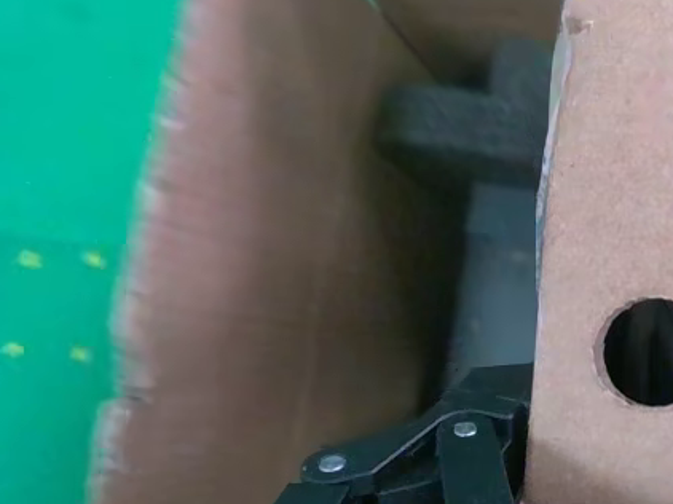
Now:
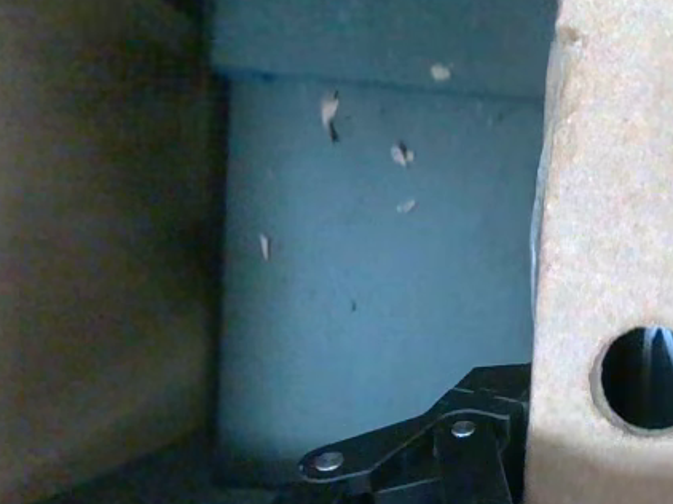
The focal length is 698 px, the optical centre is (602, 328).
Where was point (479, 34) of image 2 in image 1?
hidden
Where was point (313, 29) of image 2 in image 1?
[500, 207]
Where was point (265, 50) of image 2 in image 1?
[474, 215]
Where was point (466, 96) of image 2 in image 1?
hidden
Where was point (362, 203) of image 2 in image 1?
[512, 297]
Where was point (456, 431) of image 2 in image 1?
on the gripper
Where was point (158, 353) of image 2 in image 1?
[383, 373]
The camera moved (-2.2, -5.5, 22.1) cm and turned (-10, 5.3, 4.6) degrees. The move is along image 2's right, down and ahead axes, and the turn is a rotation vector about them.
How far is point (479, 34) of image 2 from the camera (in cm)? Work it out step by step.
In image 1: hidden, so can't triangulate
Depth: about 26.6 cm
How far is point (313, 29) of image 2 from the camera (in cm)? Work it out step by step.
In image 1: (500, 207)
Lens distortion: small
With the camera's turn undone = (500, 207) rotated by (10, -5.3, -4.6) degrees = (411, 85)
Disparity in x = 411 - 313 = 98 px
Pixels from centre = 411 - 602 = -191 px
Depth = (focal length * move right - pixels from centre * move ahead) / disparity = (698 * (-2.2) - (-191) * 22.1) / 98 = (-1535.6 - (-4221.1)) / 98 = 2685.5 / 98 = 27.4 cm
